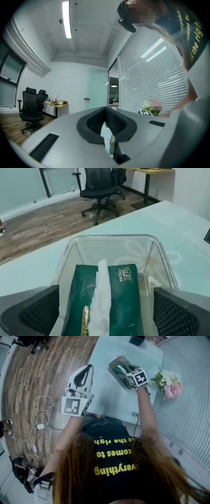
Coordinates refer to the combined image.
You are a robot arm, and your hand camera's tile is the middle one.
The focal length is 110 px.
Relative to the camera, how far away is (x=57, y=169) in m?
2.207

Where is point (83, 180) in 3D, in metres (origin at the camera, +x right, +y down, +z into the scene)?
(-0.580, -1.858, 2.508)

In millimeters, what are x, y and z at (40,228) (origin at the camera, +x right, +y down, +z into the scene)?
(-1210, -404, 1852)

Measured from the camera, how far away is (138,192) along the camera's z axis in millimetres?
2401

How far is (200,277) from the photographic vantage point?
0.783 feet

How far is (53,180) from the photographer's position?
91.71 inches

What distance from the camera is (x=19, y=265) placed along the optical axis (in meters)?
0.318

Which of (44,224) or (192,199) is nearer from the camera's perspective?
(192,199)

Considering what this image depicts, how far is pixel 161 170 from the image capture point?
3.974 ft

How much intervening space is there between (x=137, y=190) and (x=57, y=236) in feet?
7.097

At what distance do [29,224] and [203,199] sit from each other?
10.216 feet

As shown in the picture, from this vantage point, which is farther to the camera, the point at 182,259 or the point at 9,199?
the point at 9,199

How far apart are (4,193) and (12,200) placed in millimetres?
268

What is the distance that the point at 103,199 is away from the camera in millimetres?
2241

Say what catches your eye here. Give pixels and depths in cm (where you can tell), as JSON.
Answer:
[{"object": "pale table", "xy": [200, 265], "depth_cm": 25.7}, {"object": "clear plastic container", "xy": [111, 239]}]

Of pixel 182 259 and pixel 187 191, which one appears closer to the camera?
pixel 182 259

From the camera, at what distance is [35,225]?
193.9 cm

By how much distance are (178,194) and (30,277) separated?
212.9cm
